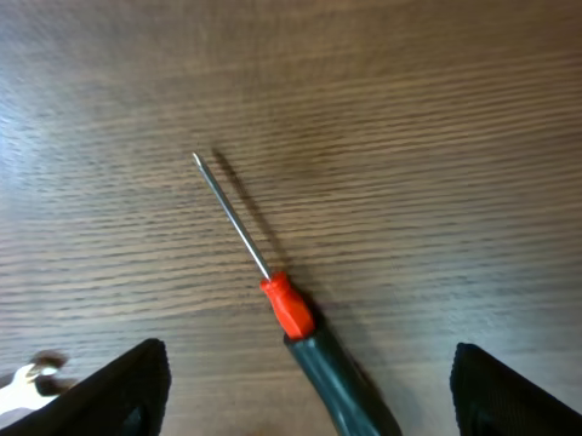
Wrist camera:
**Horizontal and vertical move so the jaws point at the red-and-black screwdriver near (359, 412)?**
Slide 20 millimetres right and 63 millimetres down.

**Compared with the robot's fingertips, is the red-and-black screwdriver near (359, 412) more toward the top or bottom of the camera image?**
The red-and-black screwdriver near (359, 412) is nearer the bottom of the camera image than the robot's fingertips.

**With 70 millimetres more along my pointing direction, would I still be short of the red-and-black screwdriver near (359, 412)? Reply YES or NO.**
NO

